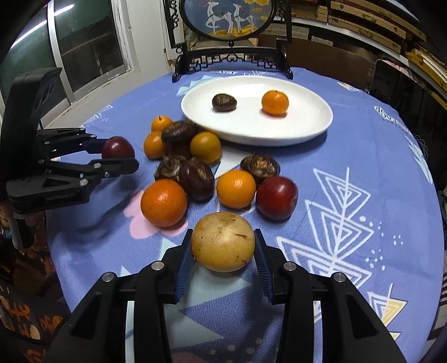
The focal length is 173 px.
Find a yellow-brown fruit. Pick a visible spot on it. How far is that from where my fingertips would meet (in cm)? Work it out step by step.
Where the fingertips would meet: pixel (226, 237), depth ~ 12.9 cm
Yellow-brown fruit: pixel (222, 242), depth ~ 9.6 cm
Ahead = object depth - fingertip depth = 9.6 - 12.9 = -3.3 cm
Right of the fingertips ~ -0.2 cm
Down from the fingertips ~ -0.7 cm
Distance = sqrt(ahead**2 + right**2 + down**2) = sqrt((-3.3)**2 + (-0.2)**2 + (-0.7)**2) = 3.4 cm
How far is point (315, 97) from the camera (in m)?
0.262
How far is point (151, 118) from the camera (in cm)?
30.3
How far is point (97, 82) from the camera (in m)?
0.846
